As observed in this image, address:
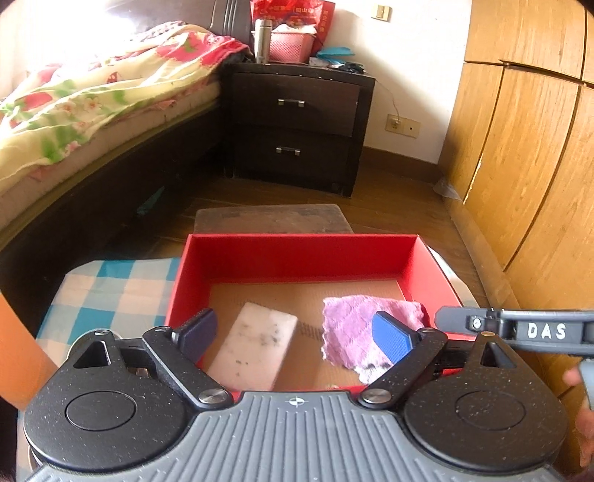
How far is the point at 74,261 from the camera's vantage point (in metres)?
0.425

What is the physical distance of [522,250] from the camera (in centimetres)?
55.5

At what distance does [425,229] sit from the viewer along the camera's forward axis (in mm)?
980

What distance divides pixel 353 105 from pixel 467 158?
51.9 centimetres

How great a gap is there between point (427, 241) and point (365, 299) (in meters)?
0.736

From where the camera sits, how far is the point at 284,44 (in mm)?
874

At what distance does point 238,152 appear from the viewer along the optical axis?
1046 mm

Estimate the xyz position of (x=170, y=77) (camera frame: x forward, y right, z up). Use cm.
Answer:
(62.5, -36.4, 50.3)

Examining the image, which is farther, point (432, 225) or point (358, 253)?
point (432, 225)

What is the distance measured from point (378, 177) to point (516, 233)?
2.585 feet

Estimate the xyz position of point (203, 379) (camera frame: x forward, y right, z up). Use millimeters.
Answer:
(67, -25, -35)

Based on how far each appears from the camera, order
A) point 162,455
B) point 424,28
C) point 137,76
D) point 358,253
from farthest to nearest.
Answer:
point 424,28
point 137,76
point 358,253
point 162,455

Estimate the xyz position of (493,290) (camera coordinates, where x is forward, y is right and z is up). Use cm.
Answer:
(67.8, 59.3, -11.9)

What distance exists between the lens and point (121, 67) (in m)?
0.599

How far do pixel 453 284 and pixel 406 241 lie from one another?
0.372 ft

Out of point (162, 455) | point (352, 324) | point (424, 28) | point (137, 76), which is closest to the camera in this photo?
point (162, 455)

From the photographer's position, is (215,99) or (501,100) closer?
(501,100)

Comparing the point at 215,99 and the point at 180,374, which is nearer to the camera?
the point at 180,374

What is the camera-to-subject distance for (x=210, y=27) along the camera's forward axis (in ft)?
2.972

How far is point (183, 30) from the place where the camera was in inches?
32.23

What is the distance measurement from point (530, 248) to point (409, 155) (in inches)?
35.49

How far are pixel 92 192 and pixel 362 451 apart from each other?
611 mm

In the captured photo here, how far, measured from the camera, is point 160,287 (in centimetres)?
31.9
